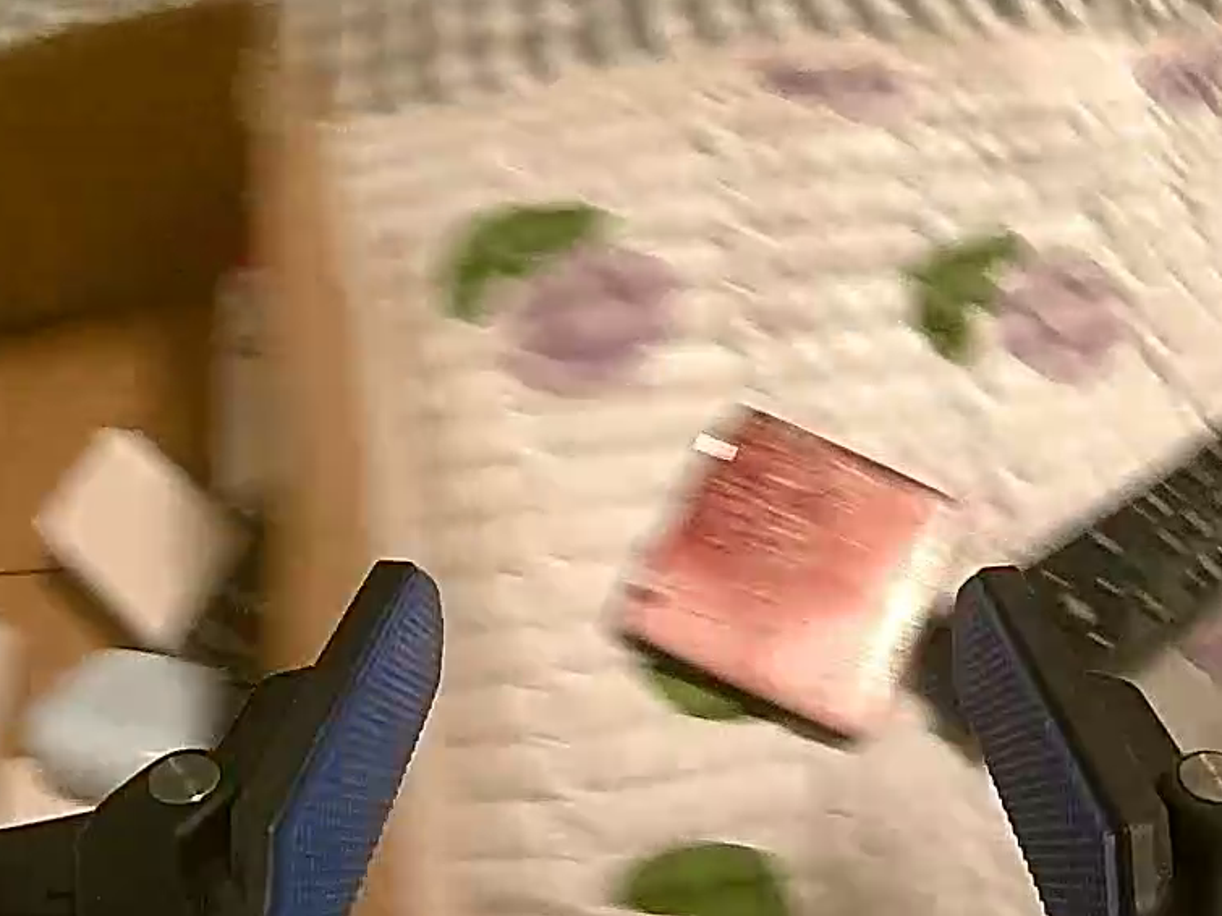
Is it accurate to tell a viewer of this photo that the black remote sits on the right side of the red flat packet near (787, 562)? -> Yes.
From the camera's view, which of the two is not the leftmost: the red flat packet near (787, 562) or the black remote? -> The black remote.
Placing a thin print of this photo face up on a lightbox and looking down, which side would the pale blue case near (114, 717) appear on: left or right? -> Left.
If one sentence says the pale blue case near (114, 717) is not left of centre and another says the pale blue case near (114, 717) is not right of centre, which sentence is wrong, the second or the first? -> The first.
